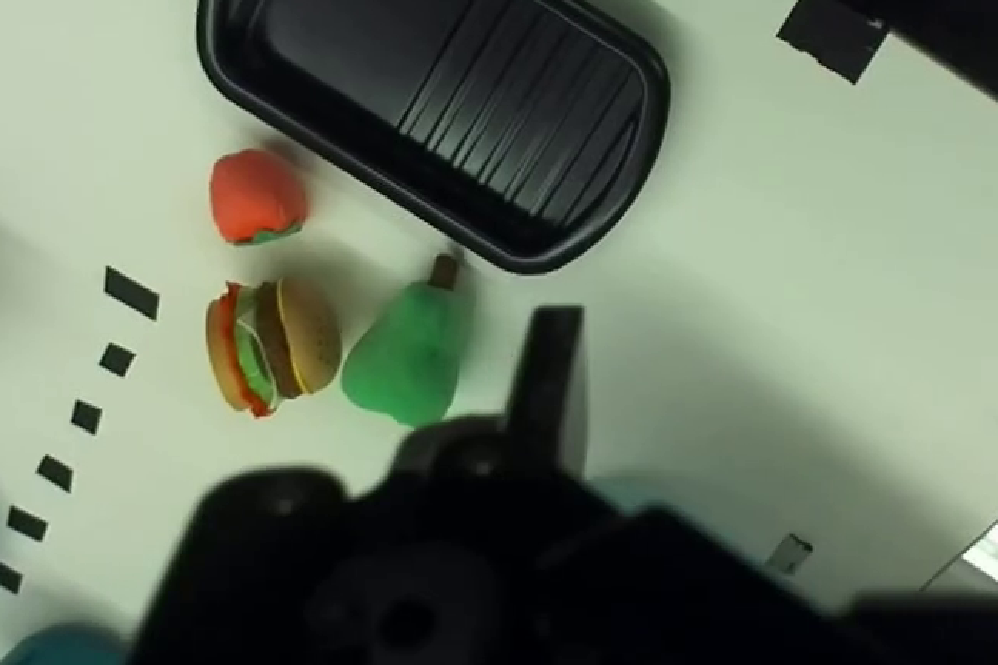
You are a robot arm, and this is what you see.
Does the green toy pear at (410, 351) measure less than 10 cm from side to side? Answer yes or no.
Yes

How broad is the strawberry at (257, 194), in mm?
About 53 mm

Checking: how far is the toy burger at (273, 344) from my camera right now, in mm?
About 649 mm

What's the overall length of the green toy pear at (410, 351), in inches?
About 3.9 in

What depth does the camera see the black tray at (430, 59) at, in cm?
About 64.0 cm

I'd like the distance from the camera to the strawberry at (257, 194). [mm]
About 639 mm

